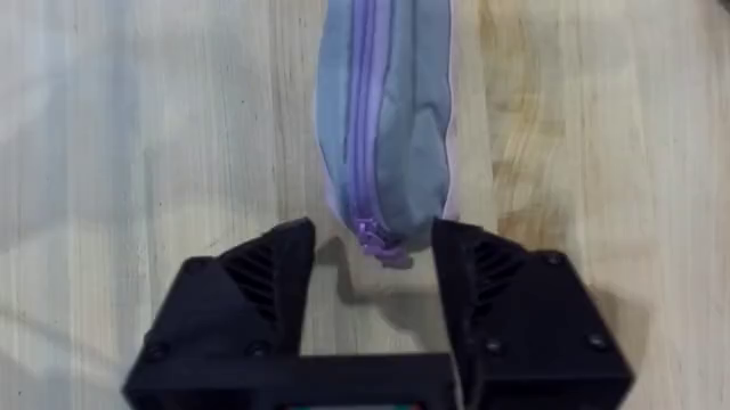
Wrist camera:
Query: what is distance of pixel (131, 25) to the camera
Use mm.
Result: Depth: 287 millimeters.
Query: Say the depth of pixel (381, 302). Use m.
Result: Maybe 0.259 meters.
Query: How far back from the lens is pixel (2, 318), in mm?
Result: Pixel (2, 318) sits about 281 millimeters away.
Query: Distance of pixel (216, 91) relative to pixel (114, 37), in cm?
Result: Looks like 8.5 centimeters.
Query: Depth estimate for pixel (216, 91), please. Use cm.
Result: 27.8 centimeters, roughly.
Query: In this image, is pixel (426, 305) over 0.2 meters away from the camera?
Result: yep
